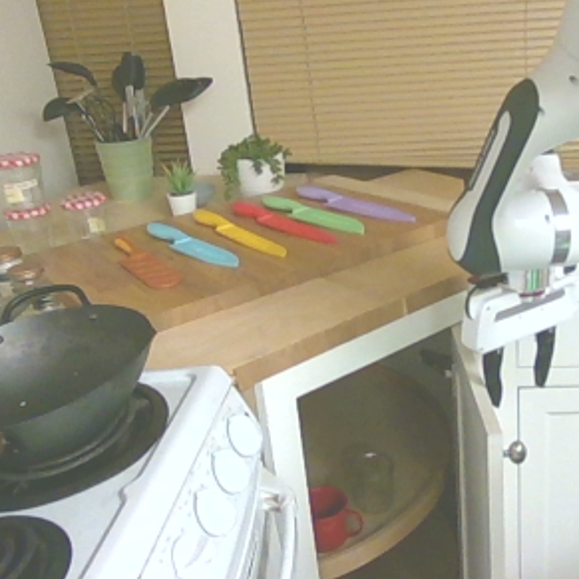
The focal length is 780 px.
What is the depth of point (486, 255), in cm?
89.8
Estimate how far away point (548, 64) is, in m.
0.777
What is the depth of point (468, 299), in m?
1.019
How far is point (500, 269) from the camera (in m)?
0.926
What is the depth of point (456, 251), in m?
0.923
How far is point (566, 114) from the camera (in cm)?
76.7
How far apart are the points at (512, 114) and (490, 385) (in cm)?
43.9
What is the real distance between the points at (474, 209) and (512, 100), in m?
0.137
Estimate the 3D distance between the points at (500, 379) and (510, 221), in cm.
28.1
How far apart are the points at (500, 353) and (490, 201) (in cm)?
28.8
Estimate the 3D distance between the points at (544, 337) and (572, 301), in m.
0.065
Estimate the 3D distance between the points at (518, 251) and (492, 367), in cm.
23.1
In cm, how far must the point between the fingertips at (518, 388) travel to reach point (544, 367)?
5.0
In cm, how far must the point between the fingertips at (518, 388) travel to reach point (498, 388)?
5.5
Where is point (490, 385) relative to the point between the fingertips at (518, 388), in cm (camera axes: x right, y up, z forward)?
-4.5, 1.0, -3.2
